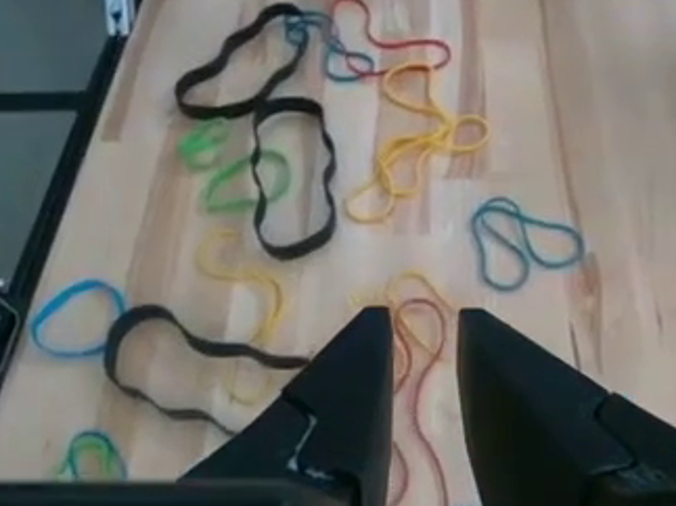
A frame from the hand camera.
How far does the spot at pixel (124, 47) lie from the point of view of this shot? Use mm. 615 mm from the camera.
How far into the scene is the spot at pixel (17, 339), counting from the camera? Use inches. 18.1 in from the camera.
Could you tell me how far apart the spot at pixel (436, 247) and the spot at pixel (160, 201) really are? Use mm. They're about 208 mm apart.
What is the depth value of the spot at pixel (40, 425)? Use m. 0.430 m from the camera.
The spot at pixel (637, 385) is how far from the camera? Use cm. Around 39.8 cm.
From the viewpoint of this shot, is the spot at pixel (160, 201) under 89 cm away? yes
